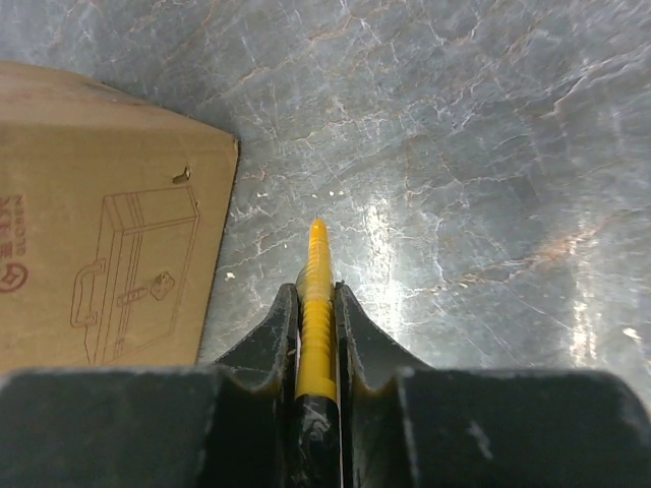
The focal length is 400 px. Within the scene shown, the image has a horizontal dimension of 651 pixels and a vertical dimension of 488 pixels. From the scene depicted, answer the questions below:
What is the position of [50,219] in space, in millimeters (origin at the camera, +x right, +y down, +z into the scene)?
(-127, -12, 183)

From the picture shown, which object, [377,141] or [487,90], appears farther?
[377,141]

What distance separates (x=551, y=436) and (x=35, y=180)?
0.20 meters

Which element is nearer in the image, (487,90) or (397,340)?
(487,90)

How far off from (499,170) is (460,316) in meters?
0.09

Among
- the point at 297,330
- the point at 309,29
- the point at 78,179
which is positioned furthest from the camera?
the point at 309,29

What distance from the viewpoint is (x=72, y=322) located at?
0.22 meters

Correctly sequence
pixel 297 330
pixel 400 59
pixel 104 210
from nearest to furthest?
1. pixel 297 330
2. pixel 104 210
3. pixel 400 59

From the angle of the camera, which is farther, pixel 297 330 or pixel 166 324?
pixel 166 324

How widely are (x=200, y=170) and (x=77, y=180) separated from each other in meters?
0.09

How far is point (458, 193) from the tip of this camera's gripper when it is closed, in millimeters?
123

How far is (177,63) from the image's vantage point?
30.7 cm

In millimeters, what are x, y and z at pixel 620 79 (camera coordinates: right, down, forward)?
(140, -77, 185)

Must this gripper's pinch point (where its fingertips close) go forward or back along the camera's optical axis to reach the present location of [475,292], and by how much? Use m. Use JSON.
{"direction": "forward", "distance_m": 0.088}

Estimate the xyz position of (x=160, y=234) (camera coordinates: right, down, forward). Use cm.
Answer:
(-10.5, -0.7, 25.5)

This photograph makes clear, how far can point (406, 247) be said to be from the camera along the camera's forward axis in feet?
0.83

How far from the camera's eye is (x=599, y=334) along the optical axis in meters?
0.21

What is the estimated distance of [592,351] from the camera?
21.4 centimetres

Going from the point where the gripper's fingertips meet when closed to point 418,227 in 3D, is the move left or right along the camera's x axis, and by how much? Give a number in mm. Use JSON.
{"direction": "right", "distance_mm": 61}

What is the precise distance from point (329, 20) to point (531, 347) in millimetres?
230

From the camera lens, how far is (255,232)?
30.6 centimetres

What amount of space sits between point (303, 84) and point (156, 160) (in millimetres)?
106

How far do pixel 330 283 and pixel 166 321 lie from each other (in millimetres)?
210

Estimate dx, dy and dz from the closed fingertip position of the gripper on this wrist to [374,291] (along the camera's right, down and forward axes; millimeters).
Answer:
(37, 13, 119)

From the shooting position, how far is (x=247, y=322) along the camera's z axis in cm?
33.0

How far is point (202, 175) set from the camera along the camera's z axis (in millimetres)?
269

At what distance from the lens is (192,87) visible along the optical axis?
0.30 metres
